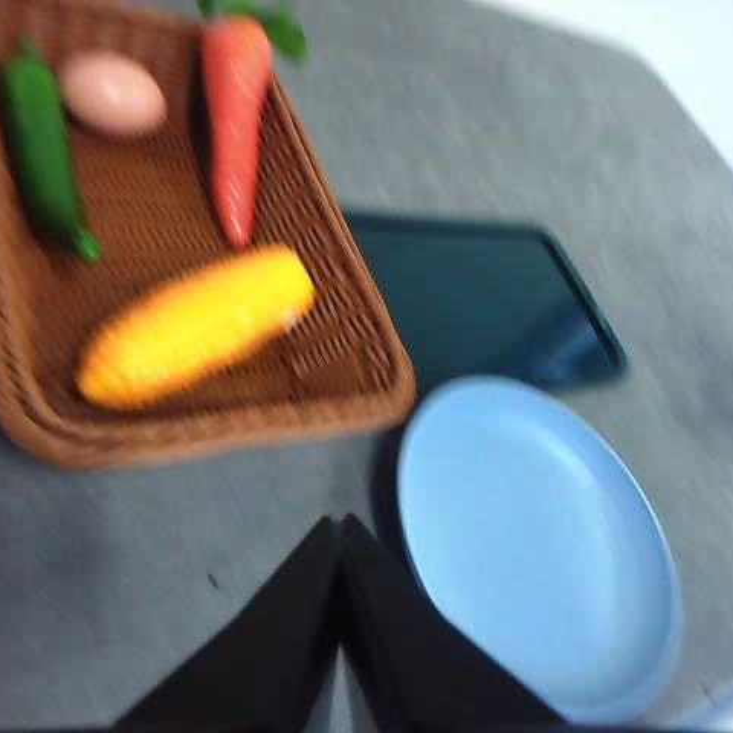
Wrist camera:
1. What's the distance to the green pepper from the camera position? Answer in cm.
The range from the camera to the green pepper is 35.1 cm.
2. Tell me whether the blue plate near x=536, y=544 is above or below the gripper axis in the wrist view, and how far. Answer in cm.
In the wrist camera image, the vertical offset of the blue plate from the gripper's pointing line is 17.9 cm down.
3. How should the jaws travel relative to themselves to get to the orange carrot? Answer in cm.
The three-part move needed to put the fingertips on the orange carrot is 6.3 cm left, 6.7 cm up and 33.1 cm forward.
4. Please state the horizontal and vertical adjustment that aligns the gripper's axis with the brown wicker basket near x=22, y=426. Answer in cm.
The in-plane displacement from the gripper axis to the brown wicker basket near x=22, y=426 amounts to 11.2 cm left and 3.4 cm down.
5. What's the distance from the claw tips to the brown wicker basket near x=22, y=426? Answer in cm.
The Euclidean distance from the gripper fingertips to the brown wicker basket is 16.5 cm.
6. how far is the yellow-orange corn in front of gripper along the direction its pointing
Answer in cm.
Projected onto the approach axis, the distance from the fingertips to the yellow-orange corn comes to 19.9 cm.
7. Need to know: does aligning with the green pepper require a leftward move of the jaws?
yes
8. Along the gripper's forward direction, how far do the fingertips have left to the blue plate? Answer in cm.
Counting only the direction the gripper points, the blue plate is ahead of the jaw tips by 25.5 cm.
